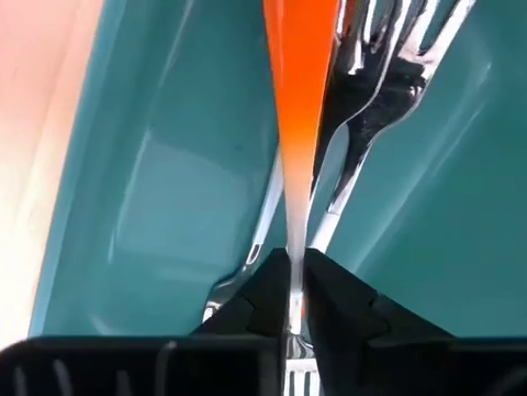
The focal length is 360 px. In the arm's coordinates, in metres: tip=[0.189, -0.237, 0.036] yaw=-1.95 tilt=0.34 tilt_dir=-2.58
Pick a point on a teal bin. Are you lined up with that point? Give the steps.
Teal bin: at (478, 234)
Going straight down, the gripper lands at: (266, 194)
Gap right in the image ≈ 0.072 m
Gap up in the image ≈ -0.007 m
Image right, in the arm's axes = (cos(yaw), sin(yaw)) = (cos(-1.95), sin(-1.95)) = (-0.370, -0.929)
Image up, in the arm's axes = (-sin(yaw), cos(yaw)) = (0.929, -0.370)
Move = gap right · image right + gap up · image up = 0.072 · (-0.370, -0.929) + (-0.007) · (0.929, -0.370) = (-0.033, -0.064) m
Goal = tip + move = (0.189, -0.237) + (-0.033, -0.064) = (0.156, -0.301) m
Length of the move = √((-0.033)² + (-0.064)²) = 0.072 m
Lined up (within 0.02 m)? 0.072 ≥ 0.02, so no
